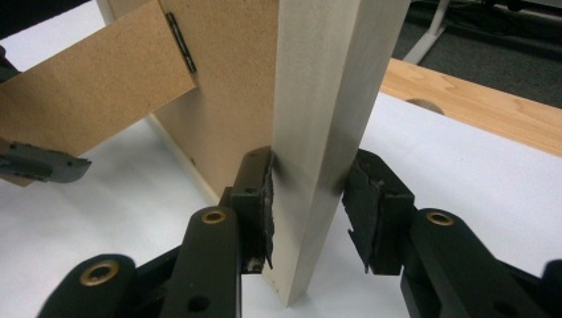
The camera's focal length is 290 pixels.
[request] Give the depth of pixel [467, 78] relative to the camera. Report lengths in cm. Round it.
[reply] 128cm.
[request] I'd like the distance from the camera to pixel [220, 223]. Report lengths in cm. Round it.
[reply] 7cm.
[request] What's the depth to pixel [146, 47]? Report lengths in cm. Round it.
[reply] 17cm.
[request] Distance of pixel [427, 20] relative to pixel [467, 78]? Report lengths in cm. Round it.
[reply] 49cm.
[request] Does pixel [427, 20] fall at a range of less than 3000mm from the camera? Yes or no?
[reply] Yes.
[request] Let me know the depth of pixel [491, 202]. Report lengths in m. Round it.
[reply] 0.23m.
